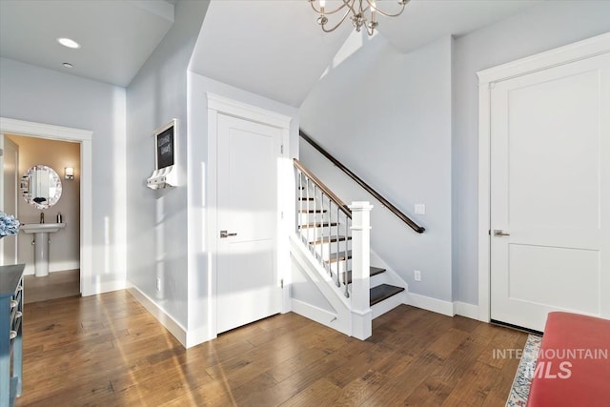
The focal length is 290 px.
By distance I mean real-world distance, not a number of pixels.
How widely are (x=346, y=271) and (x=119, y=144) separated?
3645mm

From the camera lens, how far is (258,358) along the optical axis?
7.19 ft

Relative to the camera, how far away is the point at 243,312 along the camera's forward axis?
2.78 meters

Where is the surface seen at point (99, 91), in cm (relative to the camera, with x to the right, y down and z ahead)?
(-282, -154, 391)

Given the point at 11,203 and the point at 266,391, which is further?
the point at 11,203

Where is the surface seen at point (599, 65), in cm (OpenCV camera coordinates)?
(237, -111, 229)

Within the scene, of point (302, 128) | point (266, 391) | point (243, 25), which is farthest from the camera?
point (302, 128)

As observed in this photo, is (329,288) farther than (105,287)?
No

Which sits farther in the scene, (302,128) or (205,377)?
(302,128)

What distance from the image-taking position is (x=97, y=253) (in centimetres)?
384

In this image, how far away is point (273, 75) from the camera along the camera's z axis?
9.12ft

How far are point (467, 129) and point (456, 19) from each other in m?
1.07

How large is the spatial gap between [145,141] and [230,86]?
1.45m

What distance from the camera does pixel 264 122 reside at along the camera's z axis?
2920 mm

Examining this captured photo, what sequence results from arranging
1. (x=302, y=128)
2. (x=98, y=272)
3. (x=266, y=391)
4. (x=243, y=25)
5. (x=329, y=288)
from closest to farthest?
(x=266, y=391) < (x=243, y=25) < (x=329, y=288) < (x=98, y=272) < (x=302, y=128)

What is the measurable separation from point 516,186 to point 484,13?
5.49ft

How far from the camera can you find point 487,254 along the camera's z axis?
9.45 feet

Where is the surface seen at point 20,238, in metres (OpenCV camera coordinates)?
(-4.60, 0.57, 4.61)

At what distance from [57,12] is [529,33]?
4288 mm

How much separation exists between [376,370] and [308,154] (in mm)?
3404

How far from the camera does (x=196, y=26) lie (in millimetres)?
2289

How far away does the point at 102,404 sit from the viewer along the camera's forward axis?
5.64 ft

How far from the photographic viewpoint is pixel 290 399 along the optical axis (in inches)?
68.6
